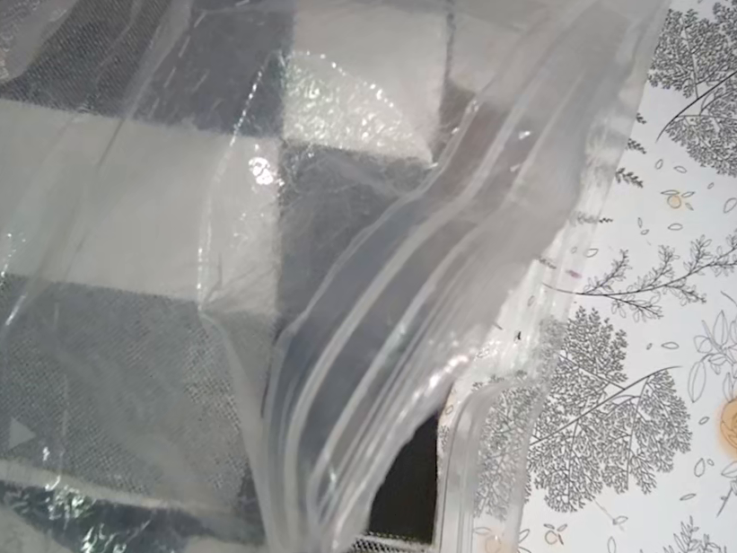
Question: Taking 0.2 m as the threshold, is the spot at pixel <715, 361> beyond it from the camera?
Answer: Yes

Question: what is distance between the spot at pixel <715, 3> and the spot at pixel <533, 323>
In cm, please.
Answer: Approx. 23 cm

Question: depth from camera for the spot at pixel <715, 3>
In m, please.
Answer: Approx. 0.40 m

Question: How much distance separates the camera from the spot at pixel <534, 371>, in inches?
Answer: Approx. 13 in

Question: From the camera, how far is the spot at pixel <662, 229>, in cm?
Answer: Approx. 36 cm

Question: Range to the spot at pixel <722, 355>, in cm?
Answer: Approx. 34 cm

